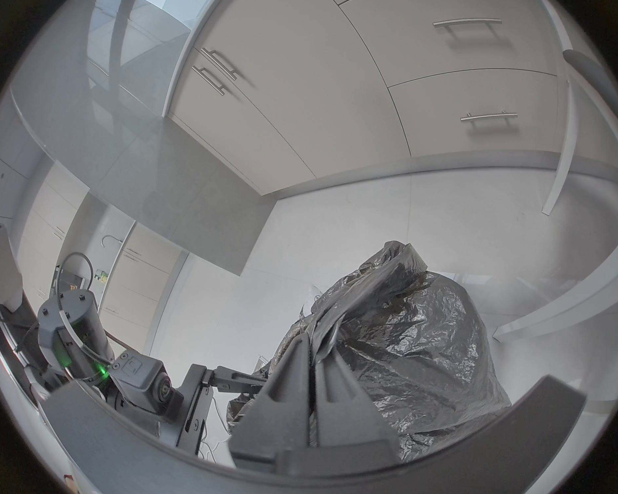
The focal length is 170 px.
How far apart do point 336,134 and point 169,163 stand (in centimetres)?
72.0

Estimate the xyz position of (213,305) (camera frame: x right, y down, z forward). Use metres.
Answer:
(-0.575, 0.351, 0.913)

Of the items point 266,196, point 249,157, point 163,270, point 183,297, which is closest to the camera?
point 249,157

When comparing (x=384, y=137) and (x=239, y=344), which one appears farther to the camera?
(x=239, y=344)

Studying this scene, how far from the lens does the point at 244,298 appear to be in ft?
2.523

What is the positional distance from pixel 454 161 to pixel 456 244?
0.916 feet

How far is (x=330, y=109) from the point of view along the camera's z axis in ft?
1.286

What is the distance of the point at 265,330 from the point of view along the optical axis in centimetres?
59.4

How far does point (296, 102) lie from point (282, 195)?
24.76 inches

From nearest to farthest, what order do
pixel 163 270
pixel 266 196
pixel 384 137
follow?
pixel 384 137
pixel 266 196
pixel 163 270

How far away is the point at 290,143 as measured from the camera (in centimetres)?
55.3

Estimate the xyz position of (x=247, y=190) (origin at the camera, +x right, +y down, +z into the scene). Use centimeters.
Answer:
(-34.0, -31.6, 89.3)

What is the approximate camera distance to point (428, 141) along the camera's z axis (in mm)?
354

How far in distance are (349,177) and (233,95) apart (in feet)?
1.771

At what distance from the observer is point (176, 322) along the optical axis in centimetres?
119.3

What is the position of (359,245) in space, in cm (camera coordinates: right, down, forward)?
(16.4, -0.7, 54.2)

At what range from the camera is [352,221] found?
0.609 metres

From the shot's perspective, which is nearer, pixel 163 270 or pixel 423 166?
pixel 423 166

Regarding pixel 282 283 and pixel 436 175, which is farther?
pixel 282 283

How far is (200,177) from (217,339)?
0.804 metres

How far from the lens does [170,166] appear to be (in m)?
0.586

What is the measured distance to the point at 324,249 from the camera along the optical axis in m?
0.622

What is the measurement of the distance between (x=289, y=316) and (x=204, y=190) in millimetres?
691
